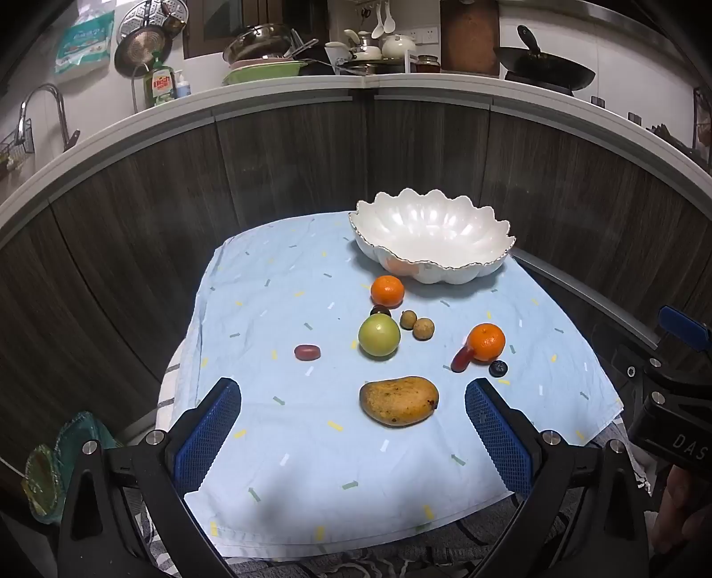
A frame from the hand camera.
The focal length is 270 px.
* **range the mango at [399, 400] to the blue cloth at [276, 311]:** 21.9 cm
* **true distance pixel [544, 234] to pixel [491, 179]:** 17.5 cm
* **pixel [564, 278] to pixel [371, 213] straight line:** 47.3 cm
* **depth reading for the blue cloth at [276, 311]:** 37.6 cm
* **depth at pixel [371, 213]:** 50.3 cm
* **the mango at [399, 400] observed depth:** 23.6 cm
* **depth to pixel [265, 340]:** 33.6 cm
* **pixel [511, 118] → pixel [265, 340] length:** 62.6 cm
